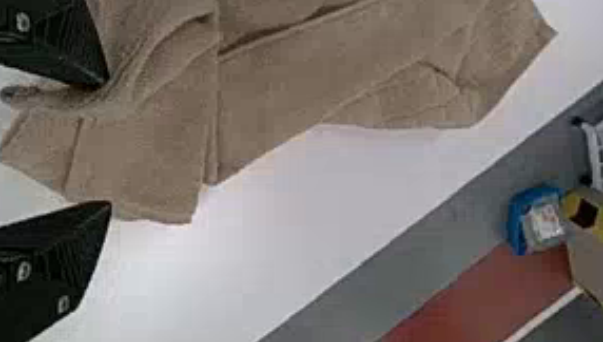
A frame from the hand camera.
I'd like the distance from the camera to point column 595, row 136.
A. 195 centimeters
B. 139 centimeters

A

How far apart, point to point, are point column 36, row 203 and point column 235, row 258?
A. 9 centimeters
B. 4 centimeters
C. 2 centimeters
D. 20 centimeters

D

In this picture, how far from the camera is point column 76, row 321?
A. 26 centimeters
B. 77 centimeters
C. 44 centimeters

C

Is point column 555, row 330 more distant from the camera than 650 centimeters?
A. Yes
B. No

B

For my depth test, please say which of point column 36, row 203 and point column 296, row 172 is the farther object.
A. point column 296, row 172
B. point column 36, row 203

A

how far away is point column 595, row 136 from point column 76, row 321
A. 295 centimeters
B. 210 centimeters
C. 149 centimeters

B

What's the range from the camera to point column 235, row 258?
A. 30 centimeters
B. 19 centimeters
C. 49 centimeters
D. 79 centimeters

C

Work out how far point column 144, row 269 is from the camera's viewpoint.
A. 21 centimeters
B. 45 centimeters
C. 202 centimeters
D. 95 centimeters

B

